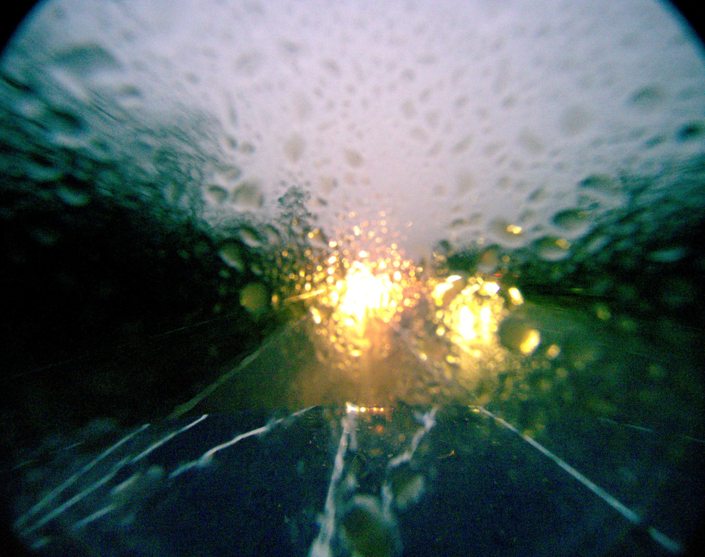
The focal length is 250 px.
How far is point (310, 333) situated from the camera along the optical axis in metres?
7.76

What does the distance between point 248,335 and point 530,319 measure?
384 inches

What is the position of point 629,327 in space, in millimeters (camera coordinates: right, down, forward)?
(9688, 1615, 8701)

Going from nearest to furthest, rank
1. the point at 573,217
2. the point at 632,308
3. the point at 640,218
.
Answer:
the point at 632,308 < the point at 640,218 < the point at 573,217

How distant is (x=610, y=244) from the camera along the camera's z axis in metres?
41.4

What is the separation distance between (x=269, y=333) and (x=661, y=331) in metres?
11.2

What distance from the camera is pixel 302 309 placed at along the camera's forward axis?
14.0m

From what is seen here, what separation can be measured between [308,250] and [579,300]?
55.7 m

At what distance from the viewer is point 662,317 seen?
7.66 metres

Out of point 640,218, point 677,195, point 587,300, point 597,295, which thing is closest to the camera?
point 597,295

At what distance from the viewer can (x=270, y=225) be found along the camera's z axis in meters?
30.9

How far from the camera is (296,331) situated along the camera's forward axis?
819cm

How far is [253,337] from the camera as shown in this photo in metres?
7.28

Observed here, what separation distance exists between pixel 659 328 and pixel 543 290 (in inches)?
255

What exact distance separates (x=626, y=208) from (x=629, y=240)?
7.42 meters

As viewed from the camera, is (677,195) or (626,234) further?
(626,234)

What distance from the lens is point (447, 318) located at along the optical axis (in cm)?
978

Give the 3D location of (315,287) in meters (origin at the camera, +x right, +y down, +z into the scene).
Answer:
(-8.08, 1.27, 52.10)

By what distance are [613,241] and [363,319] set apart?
51359mm

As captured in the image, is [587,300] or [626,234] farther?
[626,234]

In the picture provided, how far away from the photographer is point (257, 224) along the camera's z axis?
92.8 feet

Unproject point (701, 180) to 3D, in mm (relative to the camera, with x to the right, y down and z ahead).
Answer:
(35926, -10367, 25573)

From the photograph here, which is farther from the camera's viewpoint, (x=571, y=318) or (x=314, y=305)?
(x=314, y=305)
